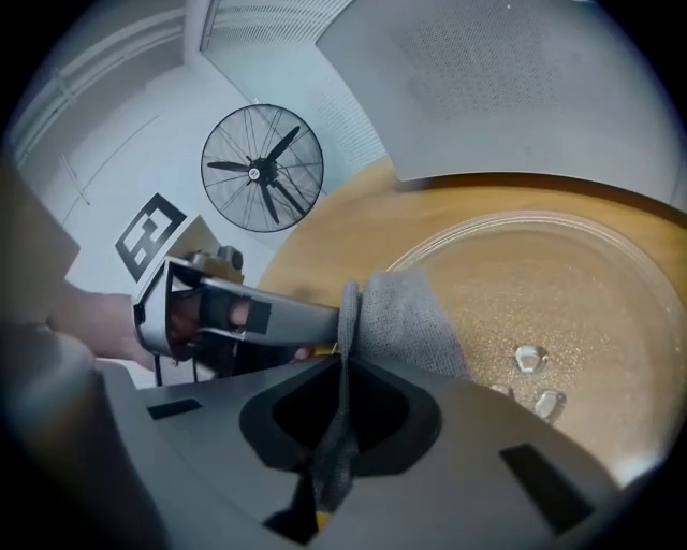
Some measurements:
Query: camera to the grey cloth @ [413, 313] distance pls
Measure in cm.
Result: approx. 10.9 cm
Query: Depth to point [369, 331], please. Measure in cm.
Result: approx. 11.1 cm
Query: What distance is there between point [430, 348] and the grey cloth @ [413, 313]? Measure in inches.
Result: approx. 1.1 in
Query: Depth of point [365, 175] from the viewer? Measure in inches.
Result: approx. 18.6 in
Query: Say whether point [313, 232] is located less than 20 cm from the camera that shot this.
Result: no
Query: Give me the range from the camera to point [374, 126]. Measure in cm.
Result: approx. 17.7 cm
